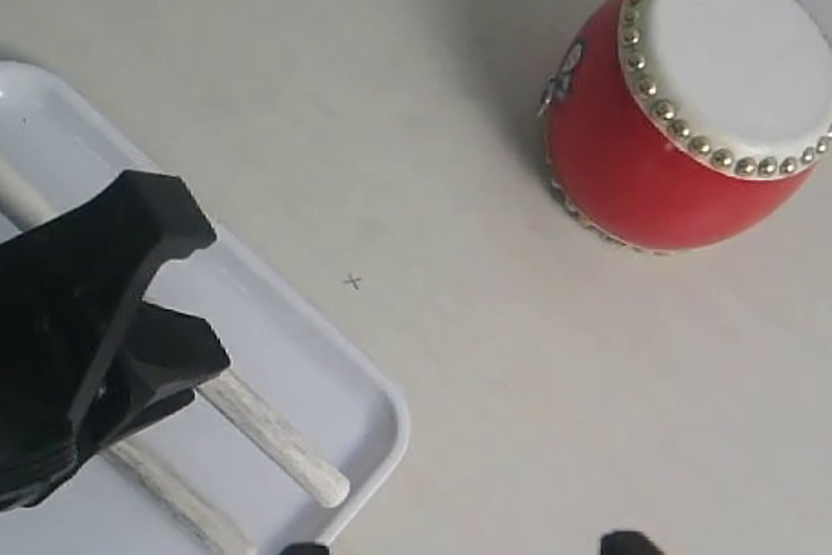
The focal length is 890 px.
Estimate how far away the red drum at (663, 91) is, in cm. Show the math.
Actual size ≈ 13.0 cm
Opposite edges: (583, 30), (793, 190)
Size in pixels = √((793 - 583)² + (190 - 30)²) = 264 px
Distance = focal length × actual size / size in pixels = 890 × 13.0 / 264 = 43.8 cm
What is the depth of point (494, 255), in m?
0.475
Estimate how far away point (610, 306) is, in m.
0.487
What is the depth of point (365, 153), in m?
0.470
